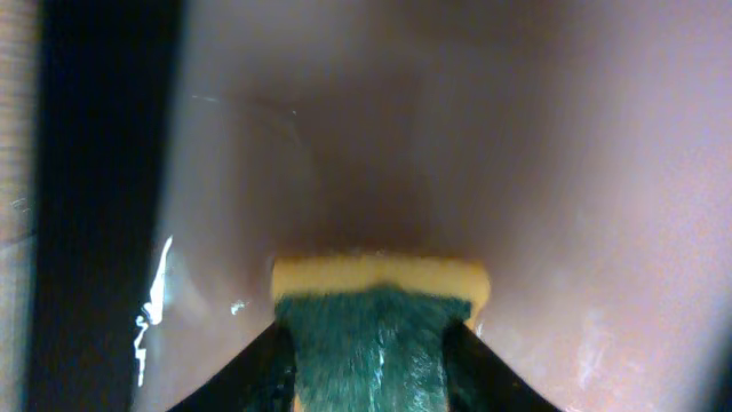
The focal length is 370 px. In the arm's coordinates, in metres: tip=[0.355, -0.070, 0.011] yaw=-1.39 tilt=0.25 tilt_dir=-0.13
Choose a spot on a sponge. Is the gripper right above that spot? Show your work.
Sponge: pixel (378, 276)
Spot straight below the gripper: (364, 337)
Gap right in the image ~ 0.003 m
Gap up in the image ~ 0.019 m
Image right, in the arm's axes = (cos(yaw), sin(yaw)) = (cos(-1.39), sin(-1.39)) = (0.180, -0.984)
Image up, in the arm's axes = (-sin(yaw), cos(yaw)) = (0.984, 0.180)
Move = gap right * image right + gap up * image up = 0.003 * (0.180, -0.984) + 0.019 * (0.984, 0.180) = (0.019, 0.000) m
New position = tip + move = (0.355, -0.070) + (0.019, 0.000) = (0.374, -0.070) m
Length of the move = sqrt(0.019**2 + 0.000**2) = 0.019 m
Lined up (within 0.02 m)? 0.019 < 0.02, so yes
